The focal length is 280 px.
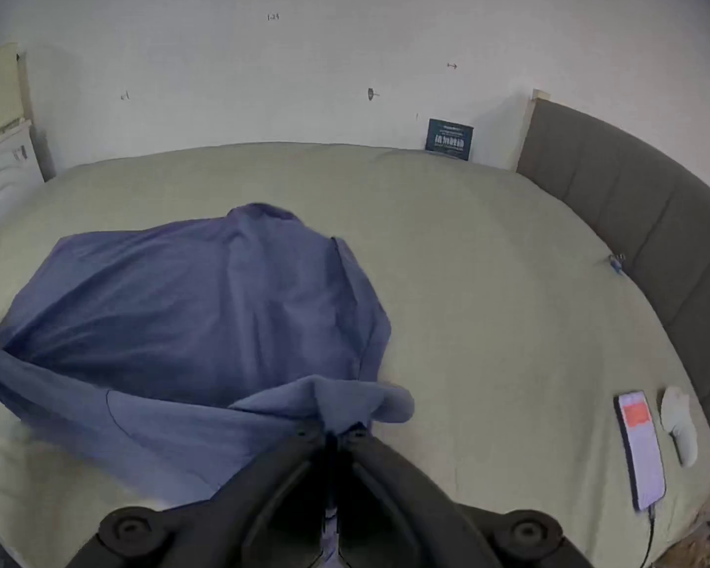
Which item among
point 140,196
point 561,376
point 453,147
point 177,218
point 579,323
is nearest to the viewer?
point 561,376

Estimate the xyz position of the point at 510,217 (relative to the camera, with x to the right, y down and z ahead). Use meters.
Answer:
(0.340, -0.146, 0.543)

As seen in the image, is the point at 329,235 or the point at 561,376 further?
the point at 329,235

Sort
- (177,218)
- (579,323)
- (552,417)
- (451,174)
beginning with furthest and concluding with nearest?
(451,174) → (177,218) → (579,323) → (552,417)

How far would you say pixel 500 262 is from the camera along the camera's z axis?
0.414m

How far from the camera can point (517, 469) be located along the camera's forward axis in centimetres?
19.4

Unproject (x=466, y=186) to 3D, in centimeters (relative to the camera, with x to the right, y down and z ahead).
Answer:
(28.9, -25.0, 66.3)

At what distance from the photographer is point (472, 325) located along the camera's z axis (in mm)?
316

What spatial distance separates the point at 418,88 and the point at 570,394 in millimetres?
990

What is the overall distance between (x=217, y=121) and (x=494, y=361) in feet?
3.659

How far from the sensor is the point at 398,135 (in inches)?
36.88

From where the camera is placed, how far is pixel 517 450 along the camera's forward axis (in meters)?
0.208

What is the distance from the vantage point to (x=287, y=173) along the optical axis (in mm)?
626

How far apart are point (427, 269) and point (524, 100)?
3.230 feet

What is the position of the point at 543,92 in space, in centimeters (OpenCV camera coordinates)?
(70.6, -70.9, 72.6)

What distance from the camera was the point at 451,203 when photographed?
564 millimetres

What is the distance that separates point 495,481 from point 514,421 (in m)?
0.065

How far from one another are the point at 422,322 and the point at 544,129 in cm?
90.0

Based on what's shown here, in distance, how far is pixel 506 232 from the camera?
1.615 ft

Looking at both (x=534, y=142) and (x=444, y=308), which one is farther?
(x=534, y=142)

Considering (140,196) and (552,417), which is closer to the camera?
(552,417)

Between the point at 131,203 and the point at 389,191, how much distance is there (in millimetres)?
597

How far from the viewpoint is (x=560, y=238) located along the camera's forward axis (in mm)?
494
